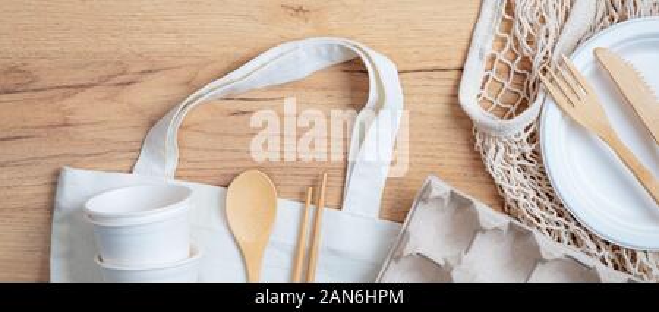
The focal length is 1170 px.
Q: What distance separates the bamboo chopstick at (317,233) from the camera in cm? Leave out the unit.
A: 114.2
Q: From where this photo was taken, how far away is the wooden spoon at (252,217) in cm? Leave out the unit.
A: 114.7
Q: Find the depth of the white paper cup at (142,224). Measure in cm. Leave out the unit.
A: 106.2
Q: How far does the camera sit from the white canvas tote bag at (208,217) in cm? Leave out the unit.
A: 115.6
